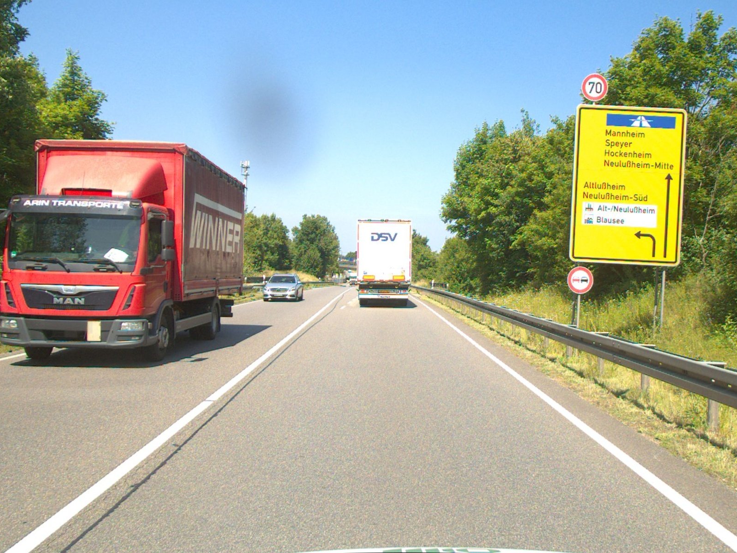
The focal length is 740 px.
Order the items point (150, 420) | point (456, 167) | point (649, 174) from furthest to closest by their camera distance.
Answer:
1. point (456, 167)
2. point (649, 174)
3. point (150, 420)

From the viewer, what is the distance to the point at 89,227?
13.9 meters

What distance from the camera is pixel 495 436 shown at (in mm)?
7110

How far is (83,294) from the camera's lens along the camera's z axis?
12.5m

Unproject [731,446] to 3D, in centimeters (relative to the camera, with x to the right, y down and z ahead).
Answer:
(324, 145, 651)

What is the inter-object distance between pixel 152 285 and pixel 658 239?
36.4 feet

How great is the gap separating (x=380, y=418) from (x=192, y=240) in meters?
7.28

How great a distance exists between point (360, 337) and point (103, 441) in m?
11.5

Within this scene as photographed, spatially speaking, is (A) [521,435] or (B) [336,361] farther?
(B) [336,361]

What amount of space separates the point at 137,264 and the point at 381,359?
4489 mm

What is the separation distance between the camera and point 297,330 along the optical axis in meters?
20.0

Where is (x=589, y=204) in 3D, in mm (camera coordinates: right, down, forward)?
(5054, -1558, 16803)

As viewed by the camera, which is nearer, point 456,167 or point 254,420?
point 254,420

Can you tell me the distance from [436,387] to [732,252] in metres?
8.39

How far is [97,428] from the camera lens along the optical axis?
7.37 meters

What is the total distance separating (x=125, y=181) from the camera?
43.9 feet

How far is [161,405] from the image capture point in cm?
855

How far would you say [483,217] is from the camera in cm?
4514

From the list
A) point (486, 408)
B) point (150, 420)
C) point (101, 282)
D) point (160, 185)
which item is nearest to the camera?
point (150, 420)

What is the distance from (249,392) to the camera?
966 cm

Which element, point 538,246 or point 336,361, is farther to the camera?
point 538,246

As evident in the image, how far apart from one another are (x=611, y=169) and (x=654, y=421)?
10084 mm

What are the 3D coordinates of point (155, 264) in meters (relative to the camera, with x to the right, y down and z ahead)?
(-3.53, -0.19, 12.50)
